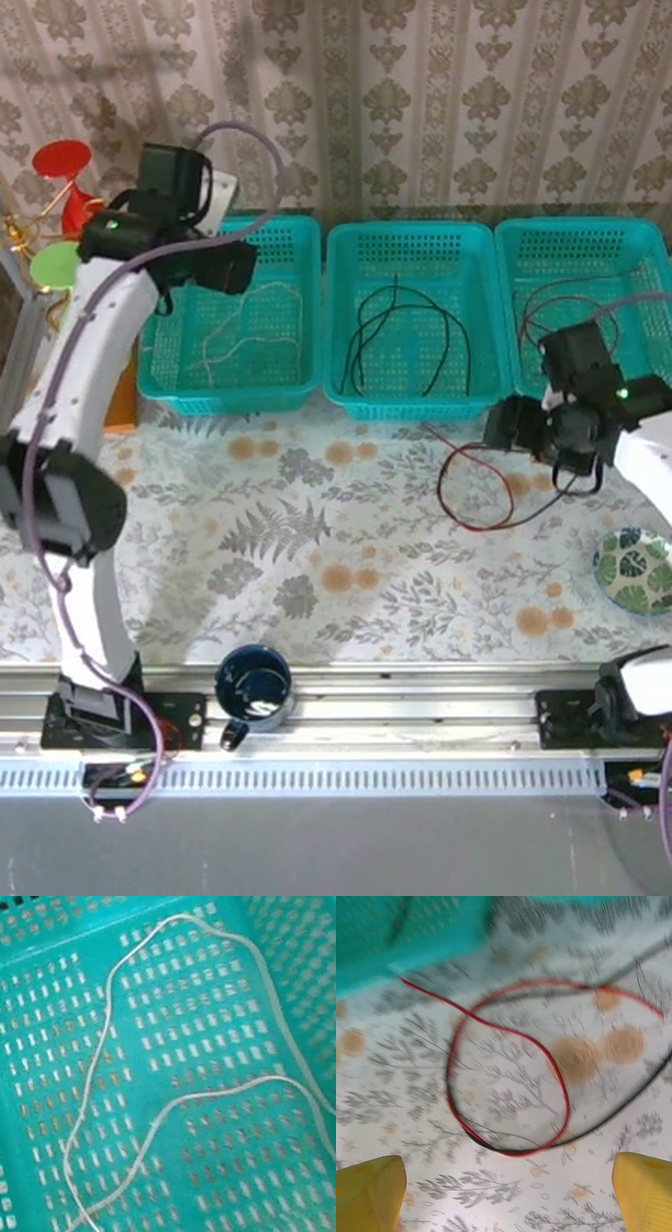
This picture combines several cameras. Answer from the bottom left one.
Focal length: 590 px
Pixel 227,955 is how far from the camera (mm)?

Its depth is about 389 mm.

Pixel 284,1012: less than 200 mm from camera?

no

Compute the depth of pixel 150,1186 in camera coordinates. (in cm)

Close to 35.7 cm.

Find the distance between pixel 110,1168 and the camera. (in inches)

I'd say 14.2 in.

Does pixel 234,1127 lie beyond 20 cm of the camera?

yes

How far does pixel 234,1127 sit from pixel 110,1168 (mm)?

Just about 80 mm.

